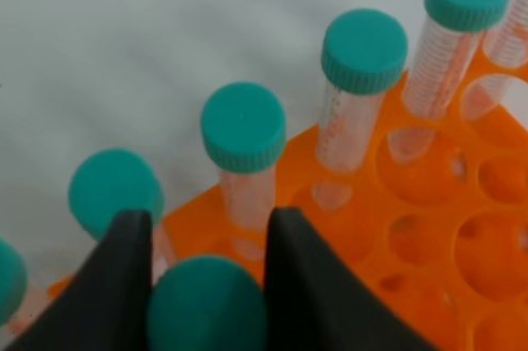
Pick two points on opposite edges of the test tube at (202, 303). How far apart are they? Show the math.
True size ~ 1.9 cm
Edge pixels: (150, 303), (264, 303)
Size in pixels = 264 - 150 = 114 px
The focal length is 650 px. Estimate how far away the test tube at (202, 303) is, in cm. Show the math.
Distance = focal length * true size / size in pixels = 650 * 1.9 / 114 = 10.8 cm
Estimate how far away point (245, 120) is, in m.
0.164
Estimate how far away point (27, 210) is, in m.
0.291
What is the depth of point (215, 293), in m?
0.109
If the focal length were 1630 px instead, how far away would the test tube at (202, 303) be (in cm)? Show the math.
Distance = focal length * true size / size in pixels = 1630 * 1.9 / 114 = 27.2 cm
